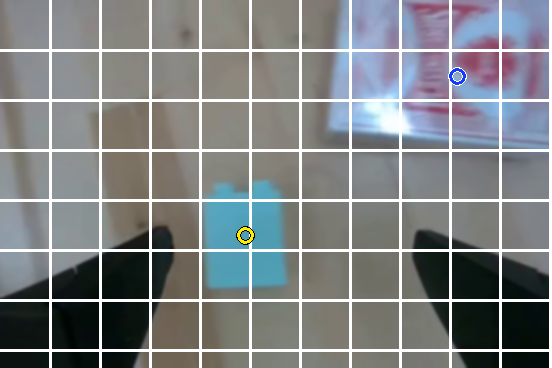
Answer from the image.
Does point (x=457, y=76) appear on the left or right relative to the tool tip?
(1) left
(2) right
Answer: 2
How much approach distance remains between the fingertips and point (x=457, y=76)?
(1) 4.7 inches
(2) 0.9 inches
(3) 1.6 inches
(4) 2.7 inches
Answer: 3
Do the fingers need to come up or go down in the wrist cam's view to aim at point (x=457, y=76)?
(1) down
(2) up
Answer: 2
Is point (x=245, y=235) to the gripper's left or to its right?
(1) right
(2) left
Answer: 2
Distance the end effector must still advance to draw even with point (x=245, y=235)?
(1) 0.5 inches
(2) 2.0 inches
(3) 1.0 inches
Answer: 3
